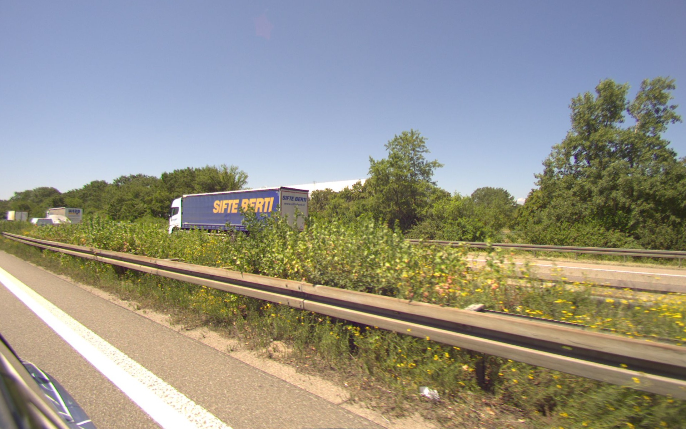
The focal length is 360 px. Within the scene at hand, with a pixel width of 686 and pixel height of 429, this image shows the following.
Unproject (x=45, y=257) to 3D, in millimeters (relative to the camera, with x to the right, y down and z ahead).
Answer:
(-10827, 1582, 13199)

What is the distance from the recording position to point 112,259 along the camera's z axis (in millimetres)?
8386

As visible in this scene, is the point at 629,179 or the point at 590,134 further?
the point at 590,134

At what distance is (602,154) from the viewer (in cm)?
2373

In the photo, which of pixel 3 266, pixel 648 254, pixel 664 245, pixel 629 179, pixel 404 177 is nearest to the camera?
pixel 3 266

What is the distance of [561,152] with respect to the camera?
22.9m

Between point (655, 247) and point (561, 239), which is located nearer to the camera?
point (655, 247)

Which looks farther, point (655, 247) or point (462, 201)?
point (462, 201)

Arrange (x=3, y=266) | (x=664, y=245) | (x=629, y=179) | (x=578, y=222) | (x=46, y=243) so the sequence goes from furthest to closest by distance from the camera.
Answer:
1. (x=578, y=222)
2. (x=629, y=179)
3. (x=664, y=245)
4. (x=46, y=243)
5. (x=3, y=266)

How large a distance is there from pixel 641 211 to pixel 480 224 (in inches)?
332

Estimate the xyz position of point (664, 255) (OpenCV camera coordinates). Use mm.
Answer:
(14901, 1874, 16240)

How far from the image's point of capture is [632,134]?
798 inches

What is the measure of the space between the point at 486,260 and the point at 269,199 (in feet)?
68.9

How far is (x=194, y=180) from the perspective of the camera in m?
78.4

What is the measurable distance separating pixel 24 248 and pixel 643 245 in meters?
29.5

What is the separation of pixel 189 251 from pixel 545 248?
18.6m

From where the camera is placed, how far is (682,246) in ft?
58.2

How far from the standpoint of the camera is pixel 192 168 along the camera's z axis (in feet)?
257

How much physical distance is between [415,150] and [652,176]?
51.7 ft

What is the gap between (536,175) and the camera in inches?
955

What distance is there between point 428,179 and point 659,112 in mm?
15224

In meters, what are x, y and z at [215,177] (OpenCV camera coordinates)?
(-25.10, -7.07, 73.07)

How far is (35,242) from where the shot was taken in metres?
14.3
